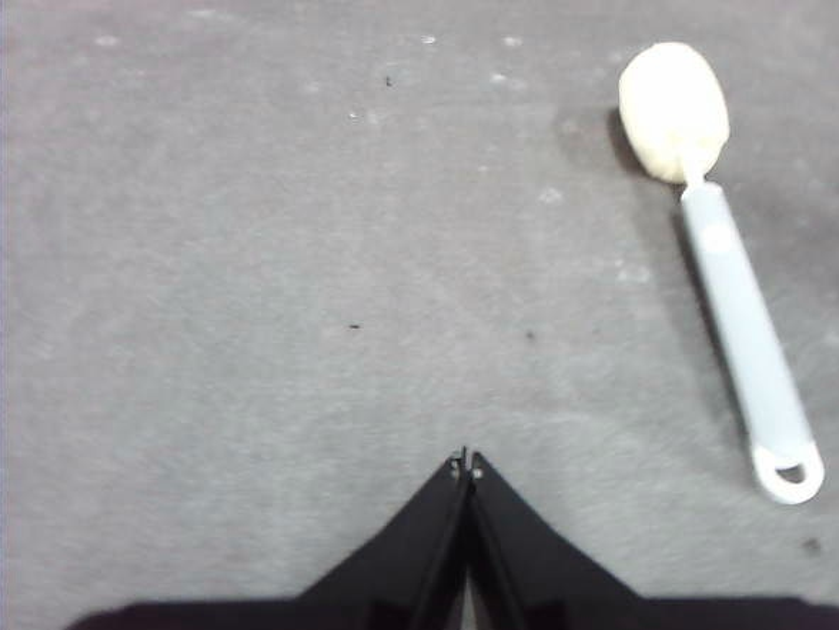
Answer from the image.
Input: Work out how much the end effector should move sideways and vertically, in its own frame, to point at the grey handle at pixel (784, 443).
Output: right 10.7 cm, then down 3.6 cm
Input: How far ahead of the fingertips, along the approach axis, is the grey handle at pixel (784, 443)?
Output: approximately 7.8 cm
